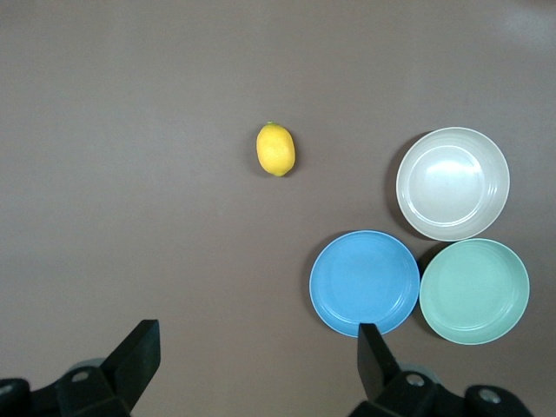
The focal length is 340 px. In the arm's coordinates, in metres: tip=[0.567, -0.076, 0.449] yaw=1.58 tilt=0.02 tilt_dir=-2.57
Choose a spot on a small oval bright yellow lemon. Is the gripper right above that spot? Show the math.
Small oval bright yellow lemon: pixel (274, 142)
Where the gripper would land: (278, 228)
Gap right in the picture: about -0.002 m
Gap up in the picture: about 0.146 m
Picture right, in the arm's axes = (cos(yaw), sin(yaw)) = (cos(1.58), sin(1.58)) = (-0.009, 1.000)
Picture up, in the arm's axes = (-sin(yaw), cos(yaw)) = (-1.000, -0.009)
Move = gap right * picture right + gap up * picture up = -0.002 * (-0.009, 1.000) + 0.146 * (-1.000, -0.009) = (-0.146, -0.003) m
Goal = tip + move = (0.567, -0.076) + (-0.146, -0.003) = (0.421, -0.079) m
Length of the move = sqrt((-0.146)^2 + (-0.003)^2) = 0.146 m
Lined up (within 0.02 m)? 0.146 >= 0.02, so no
